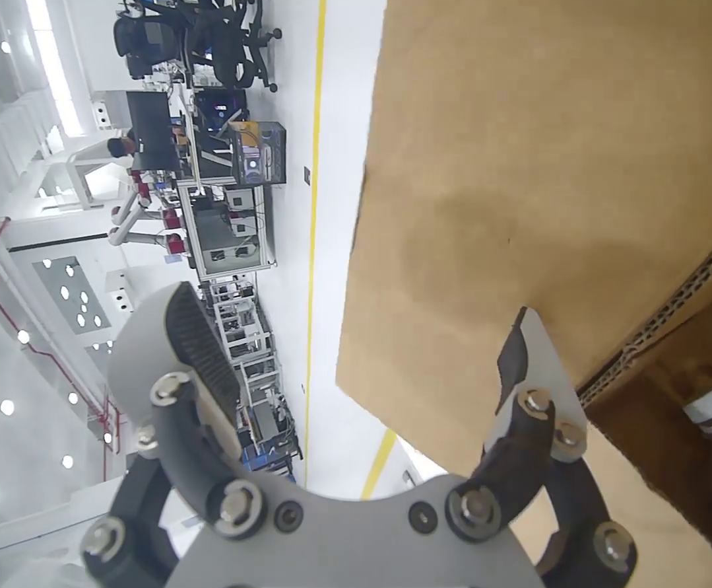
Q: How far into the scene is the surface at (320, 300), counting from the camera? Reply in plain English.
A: The surface at (320, 300) appears at a camera distance of 273.2 centimeters.
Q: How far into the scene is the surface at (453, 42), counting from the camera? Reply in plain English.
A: The surface at (453, 42) appears at a camera distance of 10.5 centimeters.
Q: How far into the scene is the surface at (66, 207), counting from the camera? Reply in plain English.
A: The surface at (66, 207) appears at a camera distance of 550.9 centimeters.
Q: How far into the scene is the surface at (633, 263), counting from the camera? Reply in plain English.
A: The surface at (633, 263) appears at a camera distance of 9.6 centimeters.
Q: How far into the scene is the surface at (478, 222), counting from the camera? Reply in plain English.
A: The surface at (478, 222) appears at a camera distance of 12.7 centimeters.
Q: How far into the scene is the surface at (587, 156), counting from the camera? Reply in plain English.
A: The surface at (587, 156) appears at a camera distance of 9.5 centimeters.
